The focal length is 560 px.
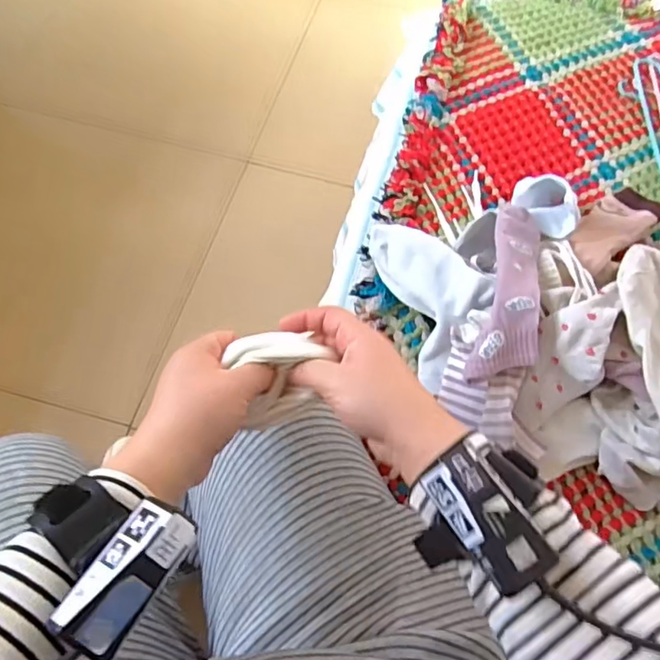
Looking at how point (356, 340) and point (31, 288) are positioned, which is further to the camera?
point (31, 288)

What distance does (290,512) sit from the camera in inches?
17.05

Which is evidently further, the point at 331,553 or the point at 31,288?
the point at 31,288

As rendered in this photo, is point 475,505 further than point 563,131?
No

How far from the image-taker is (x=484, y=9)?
0.758 m

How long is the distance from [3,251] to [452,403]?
956 millimetres

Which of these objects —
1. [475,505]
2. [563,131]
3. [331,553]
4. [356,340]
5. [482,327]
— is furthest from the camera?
[563,131]

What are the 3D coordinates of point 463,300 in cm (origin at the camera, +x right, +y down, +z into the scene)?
(12.3, -2.7, 52.0)

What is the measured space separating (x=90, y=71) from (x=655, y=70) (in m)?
1.152

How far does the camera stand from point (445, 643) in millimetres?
381

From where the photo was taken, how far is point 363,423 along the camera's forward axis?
344 millimetres

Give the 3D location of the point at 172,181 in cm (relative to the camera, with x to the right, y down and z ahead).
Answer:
(-33.1, -31.3, 118.6)

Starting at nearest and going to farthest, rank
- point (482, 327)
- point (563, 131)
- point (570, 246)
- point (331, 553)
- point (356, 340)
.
point (356, 340) < point (331, 553) < point (482, 327) < point (570, 246) < point (563, 131)

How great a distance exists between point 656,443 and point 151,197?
3.363ft

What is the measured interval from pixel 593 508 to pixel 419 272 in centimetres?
26.4

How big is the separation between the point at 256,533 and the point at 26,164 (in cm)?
105.0

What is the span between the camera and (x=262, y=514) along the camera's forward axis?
1.442ft

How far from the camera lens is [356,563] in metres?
0.417

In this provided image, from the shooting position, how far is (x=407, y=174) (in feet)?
2.090

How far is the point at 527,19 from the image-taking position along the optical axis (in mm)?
765

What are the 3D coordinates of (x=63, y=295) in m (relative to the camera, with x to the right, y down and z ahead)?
(-0.523, -0.067, 1.108)

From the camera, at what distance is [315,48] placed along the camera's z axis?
4.259 ft

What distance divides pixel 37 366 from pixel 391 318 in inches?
32.58
